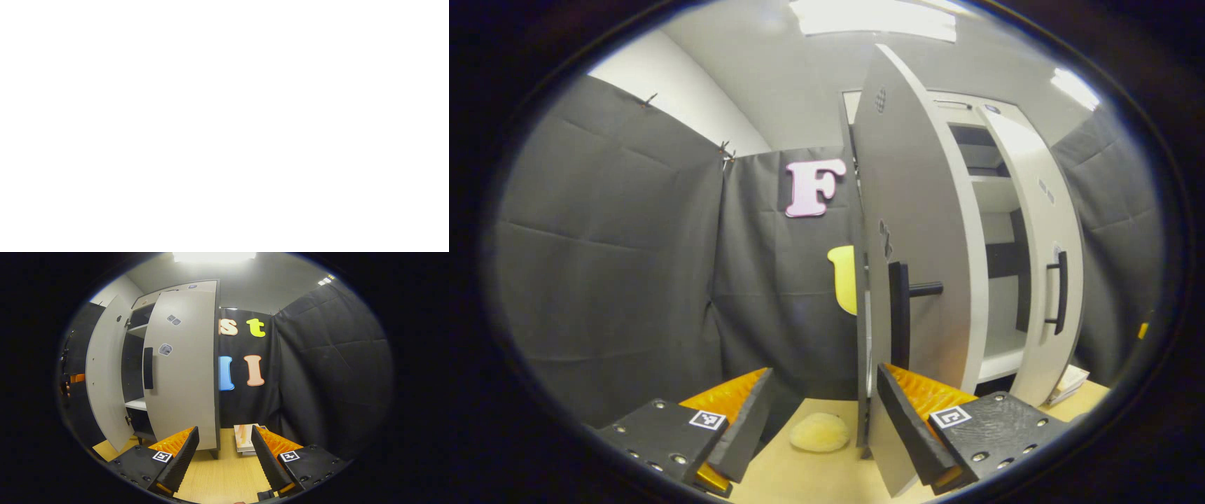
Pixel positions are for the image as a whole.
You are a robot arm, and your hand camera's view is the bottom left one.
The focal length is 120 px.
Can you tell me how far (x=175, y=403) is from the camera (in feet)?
1.208

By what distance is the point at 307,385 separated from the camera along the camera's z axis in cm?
65.9

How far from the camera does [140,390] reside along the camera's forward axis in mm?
556

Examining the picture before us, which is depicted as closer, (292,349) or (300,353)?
(300,353)

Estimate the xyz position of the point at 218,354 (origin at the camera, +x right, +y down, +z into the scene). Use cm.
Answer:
(-2.2, -10.2, 37.8)

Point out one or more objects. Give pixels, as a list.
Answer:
- wooden table (217, 475)

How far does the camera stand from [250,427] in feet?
2.207

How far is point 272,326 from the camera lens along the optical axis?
1.008 m

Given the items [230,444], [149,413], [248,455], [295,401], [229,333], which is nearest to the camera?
[149,413]

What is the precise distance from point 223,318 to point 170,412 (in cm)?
100.2

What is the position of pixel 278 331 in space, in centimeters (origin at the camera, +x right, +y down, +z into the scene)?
(56.4, -58.2, 96.8)

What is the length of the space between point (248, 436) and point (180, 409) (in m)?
0.436

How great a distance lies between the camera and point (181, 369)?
1.187ft

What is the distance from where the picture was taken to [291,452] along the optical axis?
0.203 feet

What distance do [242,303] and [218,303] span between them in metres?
0.982

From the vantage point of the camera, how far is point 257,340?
0.974 metres

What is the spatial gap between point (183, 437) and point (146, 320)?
807 millimetres
